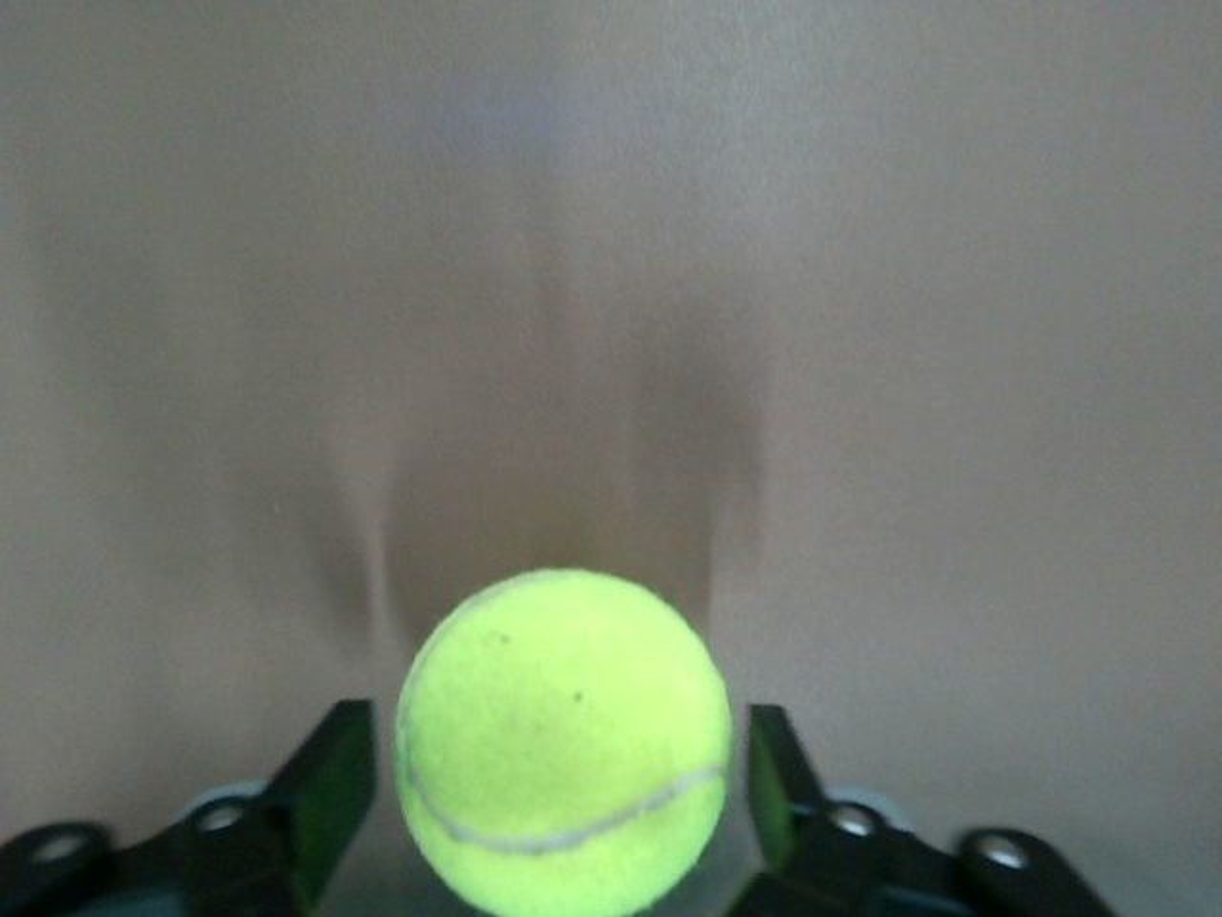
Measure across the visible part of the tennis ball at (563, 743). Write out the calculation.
True size ≈ 6.0 cm
Opposite edges: (396, 743), (730, 743)
Apparent size = 730 − 396 = 334 px
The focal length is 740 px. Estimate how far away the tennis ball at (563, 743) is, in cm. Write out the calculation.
Depth = focal length × true size / apparent size = 740 × 6.0 / 334 = 13.3 cm
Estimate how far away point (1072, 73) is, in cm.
16.1
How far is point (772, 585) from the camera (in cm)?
17.5
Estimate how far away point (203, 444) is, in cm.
16.1
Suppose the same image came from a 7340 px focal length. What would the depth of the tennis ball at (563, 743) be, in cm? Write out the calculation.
Depth = focal length × true size / apparent size = 7340 × 6.0 / 334 = 131.9 cm
